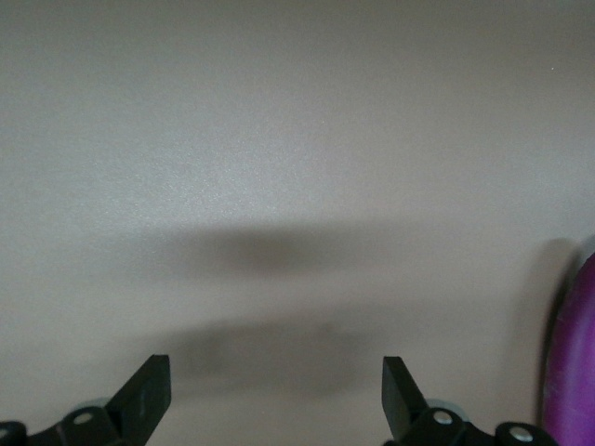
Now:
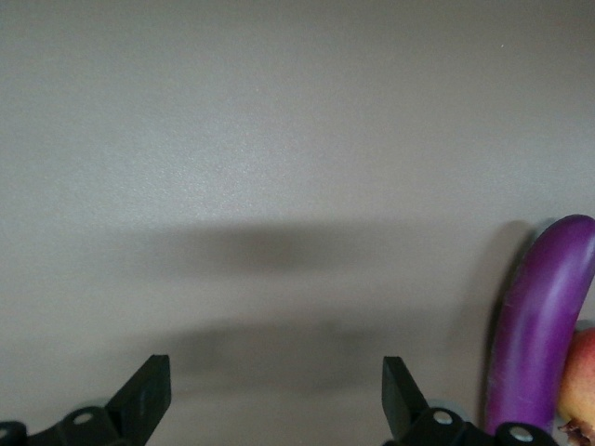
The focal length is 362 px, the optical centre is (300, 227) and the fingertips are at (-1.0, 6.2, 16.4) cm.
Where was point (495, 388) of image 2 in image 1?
[548, 399]
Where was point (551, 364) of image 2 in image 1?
out of view
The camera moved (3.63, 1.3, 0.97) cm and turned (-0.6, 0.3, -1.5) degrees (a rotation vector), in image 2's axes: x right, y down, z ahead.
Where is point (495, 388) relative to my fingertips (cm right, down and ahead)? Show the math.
Same point in image 1: (548, 399)
Lens distortion: small
Without the rotation = (548, 399) rotated by (0.6, -0.3, 1.5) degrees = (540, 400)
Parallax in x = 540 − 495 = 45 px
Pixels from centre = 540 − 300 = 240 px
Depth = (focal length × move right − pixels from centre × move ahead) ÷ parallax = (362 × 3.63 − 240 × 0.97) ÷ 45 = (1314.06 − 232.8) ÷ 45 = 1081.26 ÷ 45 = 24.0 cm
Right of the camera ≈ 13.1 cm
Down from the camera ≈ 10.8 cm
From the fingertips = (right, down, depth) − fingertips = (13.1, 10.8, 24.0) − (-1.0, 6.2, 16.4) = (14.1, 4.6, 7.6) cm
Between the fingers? no
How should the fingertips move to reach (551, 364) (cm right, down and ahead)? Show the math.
Same point in image 1: out of view, so can't triangulate
Estimated depth ≈ 21.5 cm
Right of the camera ≈ 15.1 cm
Down from the camera ≈ 8.3 cm
From the fingertips = (right, down, depth) − fingertips = (15.1, 8.3, 21.5) − (-1.0, 6.2, 16.4) = (16.1, 2.1, 5.1) cm
Between the fingers? no
